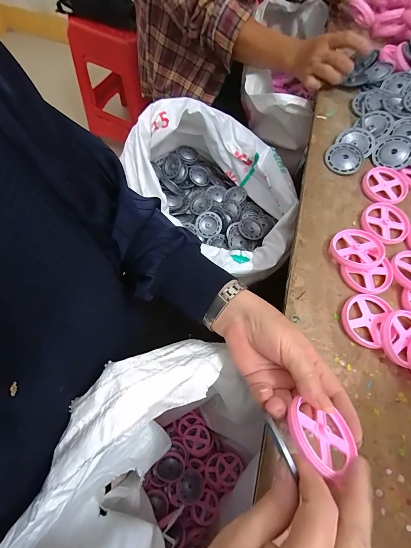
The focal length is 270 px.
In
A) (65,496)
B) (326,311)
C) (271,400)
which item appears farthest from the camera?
(326,311)

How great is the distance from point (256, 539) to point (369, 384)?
0.210 metres

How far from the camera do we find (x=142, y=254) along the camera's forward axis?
0.304m

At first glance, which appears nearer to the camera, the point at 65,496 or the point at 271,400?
the point at 271,400

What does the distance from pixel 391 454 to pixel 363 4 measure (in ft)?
2.567

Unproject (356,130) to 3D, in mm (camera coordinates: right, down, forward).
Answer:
(246, -233, 440)

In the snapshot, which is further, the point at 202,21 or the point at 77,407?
the point at 202,21

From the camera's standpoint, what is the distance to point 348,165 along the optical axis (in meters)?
0.423

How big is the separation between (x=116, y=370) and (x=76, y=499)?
0.569ft

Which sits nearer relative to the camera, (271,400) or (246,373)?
(271,400)

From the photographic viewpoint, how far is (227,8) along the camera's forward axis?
51.3 cm

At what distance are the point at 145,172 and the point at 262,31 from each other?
377 mm

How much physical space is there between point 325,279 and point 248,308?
0.143m

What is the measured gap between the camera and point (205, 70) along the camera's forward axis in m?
0.661

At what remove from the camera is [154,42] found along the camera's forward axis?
0.651m

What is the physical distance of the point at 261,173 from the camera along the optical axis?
0.607 m

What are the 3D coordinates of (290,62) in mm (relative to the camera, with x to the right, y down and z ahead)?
(162, -403, 518)

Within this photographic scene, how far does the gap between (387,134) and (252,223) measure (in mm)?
274

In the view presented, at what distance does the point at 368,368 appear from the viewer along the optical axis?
0.312m

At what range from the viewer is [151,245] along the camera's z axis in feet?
1.007

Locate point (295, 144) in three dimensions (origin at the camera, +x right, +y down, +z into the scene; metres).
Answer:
(0.214, -0.308, 0.645)

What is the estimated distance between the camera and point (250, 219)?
0.615 metres

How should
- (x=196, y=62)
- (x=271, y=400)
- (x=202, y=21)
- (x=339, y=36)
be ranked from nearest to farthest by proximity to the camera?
(x=271, y=400), (x=339, y=36), (x=202, y=21), (x=196, y=62)
